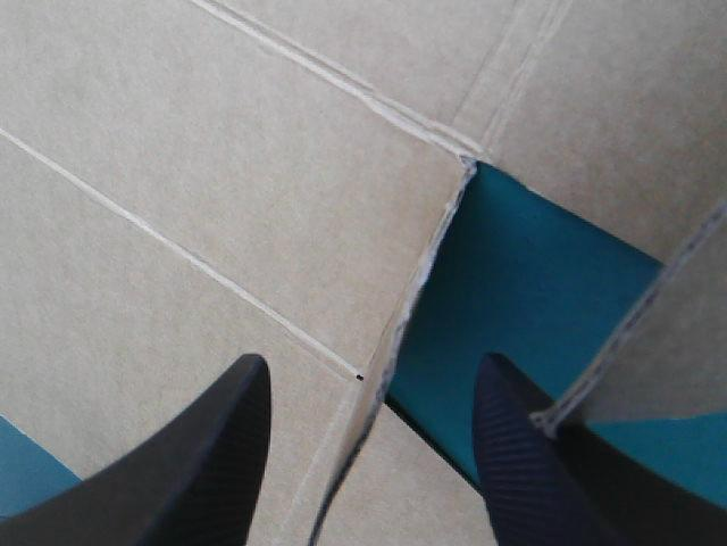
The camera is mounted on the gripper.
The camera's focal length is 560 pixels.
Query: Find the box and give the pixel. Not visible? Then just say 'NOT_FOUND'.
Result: (227, 182)
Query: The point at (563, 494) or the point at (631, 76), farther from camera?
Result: point at (631, 76)
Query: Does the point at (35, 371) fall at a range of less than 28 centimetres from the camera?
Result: No
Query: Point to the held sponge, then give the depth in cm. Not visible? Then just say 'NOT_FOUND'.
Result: NOT_FOUND
